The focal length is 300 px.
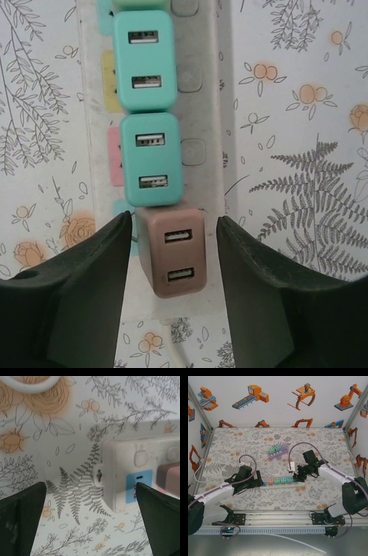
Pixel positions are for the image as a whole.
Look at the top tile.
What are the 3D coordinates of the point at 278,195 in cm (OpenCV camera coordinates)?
(6.7, 0.8, 21.6)

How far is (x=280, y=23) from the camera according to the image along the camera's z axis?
0.664ft

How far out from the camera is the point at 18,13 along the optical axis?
0.185 m

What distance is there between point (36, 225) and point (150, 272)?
0.359 ft

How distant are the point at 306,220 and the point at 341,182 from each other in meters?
0.037

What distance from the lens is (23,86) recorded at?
7.48 inches

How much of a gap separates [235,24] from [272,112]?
6.3 cm

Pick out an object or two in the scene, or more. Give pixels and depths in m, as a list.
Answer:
- brownish-pink USB plug (174, 265): 0.130 m
- white power strip (216, 115): 0.175 m
- teal adapter (151, 161): 0.128 m

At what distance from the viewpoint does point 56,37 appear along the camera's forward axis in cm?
18.9

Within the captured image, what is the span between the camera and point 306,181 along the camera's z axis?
0.713 feet

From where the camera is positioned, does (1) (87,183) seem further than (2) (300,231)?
No

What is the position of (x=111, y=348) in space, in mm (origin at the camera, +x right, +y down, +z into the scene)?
(-26, 58, 105)

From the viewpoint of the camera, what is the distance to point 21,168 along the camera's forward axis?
0.196 metres

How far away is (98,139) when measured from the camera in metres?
0.170

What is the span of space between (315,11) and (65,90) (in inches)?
6.91

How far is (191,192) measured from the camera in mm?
178

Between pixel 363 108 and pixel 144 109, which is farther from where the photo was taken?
pixel 363 108

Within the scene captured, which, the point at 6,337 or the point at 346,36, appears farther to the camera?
the point at 346,36
